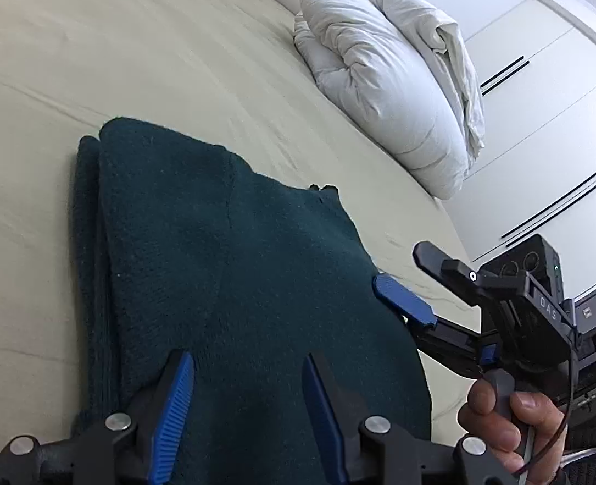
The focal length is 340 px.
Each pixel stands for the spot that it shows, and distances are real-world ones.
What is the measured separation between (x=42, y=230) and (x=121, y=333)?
0.190 ft

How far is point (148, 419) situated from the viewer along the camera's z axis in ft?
0.234

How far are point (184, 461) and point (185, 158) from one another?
139 mm

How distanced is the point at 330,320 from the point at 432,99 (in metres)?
0.739

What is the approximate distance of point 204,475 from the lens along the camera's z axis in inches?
3.77

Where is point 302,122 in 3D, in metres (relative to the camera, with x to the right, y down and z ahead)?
(0.011, -0.166, 0.451)

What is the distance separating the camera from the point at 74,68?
0.552 ft

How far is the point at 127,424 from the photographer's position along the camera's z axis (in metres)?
0.067

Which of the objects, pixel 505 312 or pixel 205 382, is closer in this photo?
pixel 205 382

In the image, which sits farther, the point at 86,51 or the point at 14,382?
the point at 86,51

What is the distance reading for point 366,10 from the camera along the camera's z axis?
71.8 cm

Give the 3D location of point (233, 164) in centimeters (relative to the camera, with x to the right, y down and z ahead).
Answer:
(-3.6, -4.5, 18.9)

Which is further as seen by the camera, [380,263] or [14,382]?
[380,263]

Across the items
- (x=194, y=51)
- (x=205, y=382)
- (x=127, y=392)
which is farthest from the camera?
(x=194, y=51)

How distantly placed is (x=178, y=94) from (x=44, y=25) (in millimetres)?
132

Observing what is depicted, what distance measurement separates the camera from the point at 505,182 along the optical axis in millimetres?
1777

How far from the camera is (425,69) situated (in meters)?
0.714

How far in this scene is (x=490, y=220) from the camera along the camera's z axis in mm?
1804

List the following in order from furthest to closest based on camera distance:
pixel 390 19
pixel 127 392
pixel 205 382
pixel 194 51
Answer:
pixel 390 19, pixel 194 51, pixel 205 382, pixel 127 392

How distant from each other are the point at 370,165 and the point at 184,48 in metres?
0.400

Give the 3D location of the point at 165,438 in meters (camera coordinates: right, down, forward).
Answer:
(-0.032, 0.049, 0.070)

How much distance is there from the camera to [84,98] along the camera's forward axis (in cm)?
16.3

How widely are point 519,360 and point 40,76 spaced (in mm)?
383
